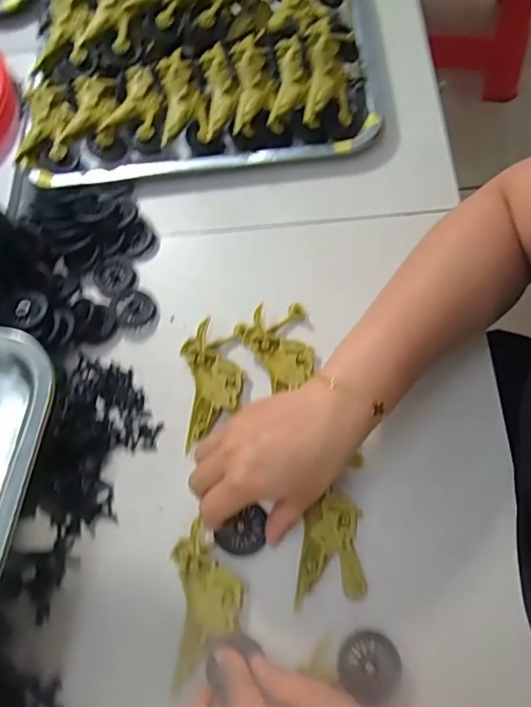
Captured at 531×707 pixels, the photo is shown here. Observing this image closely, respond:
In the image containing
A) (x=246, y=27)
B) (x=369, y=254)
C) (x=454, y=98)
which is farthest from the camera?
(x=454, y=98)

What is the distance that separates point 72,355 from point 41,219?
130 mm

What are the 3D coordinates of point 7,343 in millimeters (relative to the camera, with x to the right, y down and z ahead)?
(-158, -6, 313)

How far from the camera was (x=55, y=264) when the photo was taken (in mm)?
456

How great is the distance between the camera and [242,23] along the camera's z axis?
501mm

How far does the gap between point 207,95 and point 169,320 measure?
0.227 meters

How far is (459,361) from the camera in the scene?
36.9 cm

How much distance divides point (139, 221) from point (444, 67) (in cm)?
112.0

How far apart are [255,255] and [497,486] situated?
0.265 m

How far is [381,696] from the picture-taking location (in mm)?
315

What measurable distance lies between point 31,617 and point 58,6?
54.3 centimetres

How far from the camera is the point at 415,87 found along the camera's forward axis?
847 mm

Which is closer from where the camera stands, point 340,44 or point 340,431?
point 340,431

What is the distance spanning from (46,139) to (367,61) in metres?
0.322

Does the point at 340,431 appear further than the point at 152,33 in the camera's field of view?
No

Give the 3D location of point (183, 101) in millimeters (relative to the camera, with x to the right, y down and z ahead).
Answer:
(-77, -235, 469)

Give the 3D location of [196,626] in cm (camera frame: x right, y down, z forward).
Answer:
(-4.5, 17.7, 34.3)

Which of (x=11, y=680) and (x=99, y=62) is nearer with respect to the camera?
(x=11, y=680)

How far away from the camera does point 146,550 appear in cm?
38.4

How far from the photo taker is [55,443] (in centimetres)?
39.5

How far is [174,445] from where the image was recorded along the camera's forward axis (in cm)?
39.8

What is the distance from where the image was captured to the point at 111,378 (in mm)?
414

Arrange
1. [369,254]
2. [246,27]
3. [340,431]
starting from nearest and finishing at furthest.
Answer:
[340,431] → [369,254] → [246,27]
